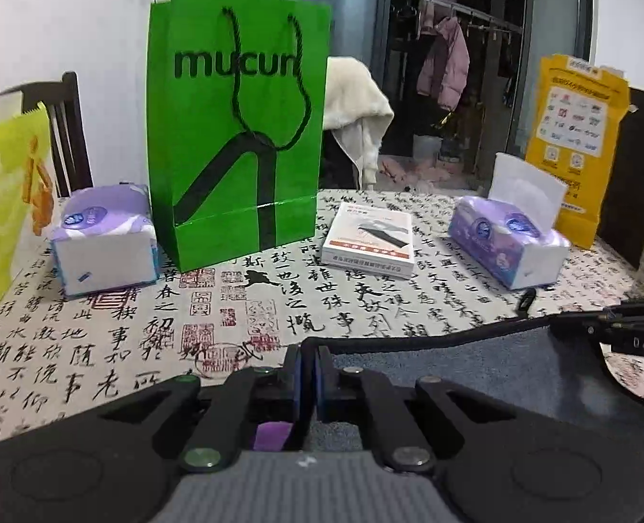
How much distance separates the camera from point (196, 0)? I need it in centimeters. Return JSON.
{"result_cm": 22.3}
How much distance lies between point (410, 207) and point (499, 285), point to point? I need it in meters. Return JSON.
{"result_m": 0.221}
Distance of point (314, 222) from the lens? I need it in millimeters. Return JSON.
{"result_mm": 416}
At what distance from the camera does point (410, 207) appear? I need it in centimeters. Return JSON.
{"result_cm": 55.0}
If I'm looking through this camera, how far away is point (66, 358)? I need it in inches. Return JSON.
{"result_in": 8.4}
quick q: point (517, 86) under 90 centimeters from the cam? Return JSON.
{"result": false}
